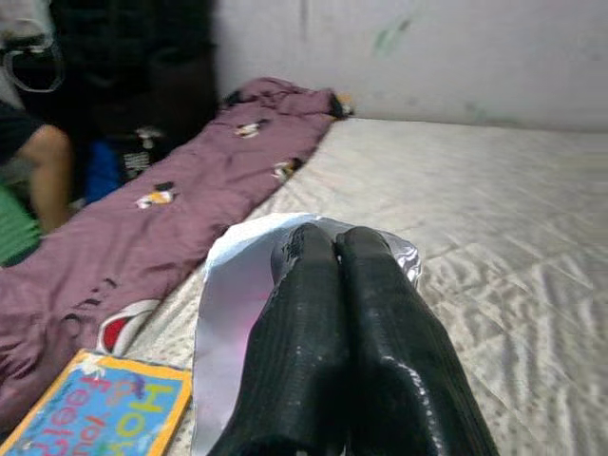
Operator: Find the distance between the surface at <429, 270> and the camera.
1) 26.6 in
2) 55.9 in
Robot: 1) 26.6 in
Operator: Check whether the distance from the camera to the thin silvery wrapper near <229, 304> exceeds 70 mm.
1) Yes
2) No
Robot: 1) Yes
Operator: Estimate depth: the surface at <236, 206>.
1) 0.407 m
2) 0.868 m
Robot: 2) 0.868 m
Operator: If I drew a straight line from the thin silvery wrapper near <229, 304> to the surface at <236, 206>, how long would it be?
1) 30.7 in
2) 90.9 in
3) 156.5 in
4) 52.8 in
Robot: 1) 30.7 in
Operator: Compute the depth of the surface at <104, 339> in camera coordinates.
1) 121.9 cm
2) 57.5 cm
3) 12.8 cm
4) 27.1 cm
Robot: 2) 57.5 cm
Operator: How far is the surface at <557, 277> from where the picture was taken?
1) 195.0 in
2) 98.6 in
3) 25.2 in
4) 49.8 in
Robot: 3) 25.2 in
